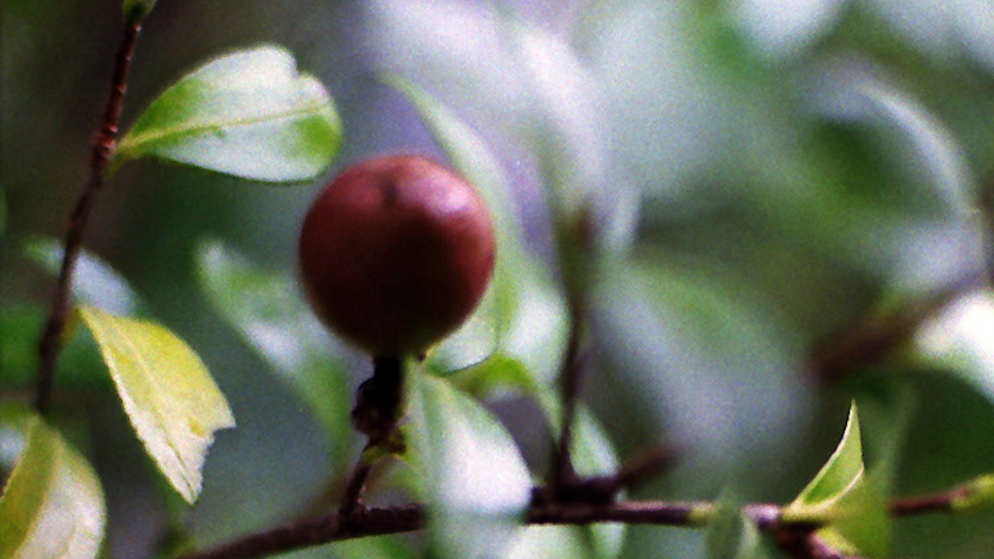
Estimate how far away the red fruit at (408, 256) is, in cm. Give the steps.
Opposite edges: (396, 154), (396, 358)
Real span ~ 2.1 cm
Span in the image = 358 - 154 = 204 px
Focal length ~ 5420 px
Distance from the camera = focal length * real span / span in the image = 5420 * 2.1 / 204 = 55.8 cm
